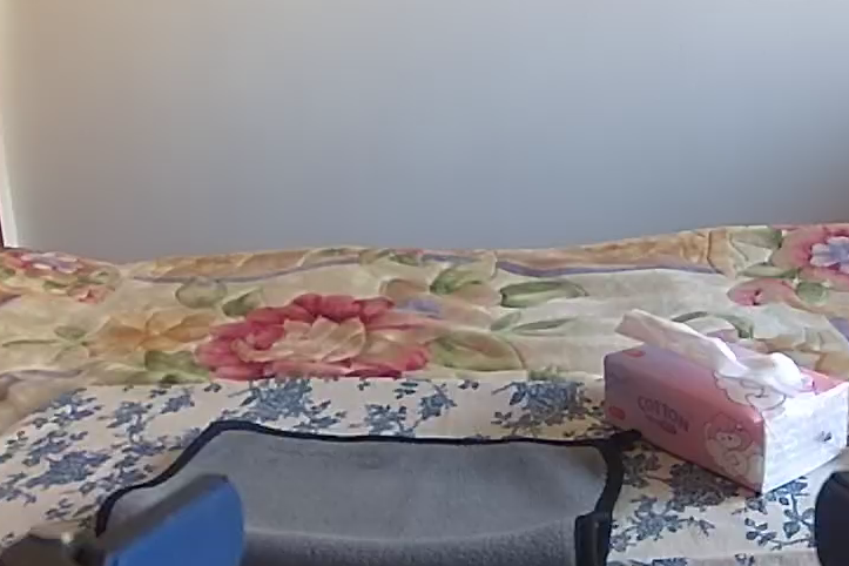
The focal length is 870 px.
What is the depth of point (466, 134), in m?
1.863
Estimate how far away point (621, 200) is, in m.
1.872
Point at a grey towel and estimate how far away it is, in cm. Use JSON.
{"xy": [440, 514], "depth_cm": 49.9}
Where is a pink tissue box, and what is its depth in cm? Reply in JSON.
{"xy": [760, 436], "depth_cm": 51.2}
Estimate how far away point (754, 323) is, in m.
0.888
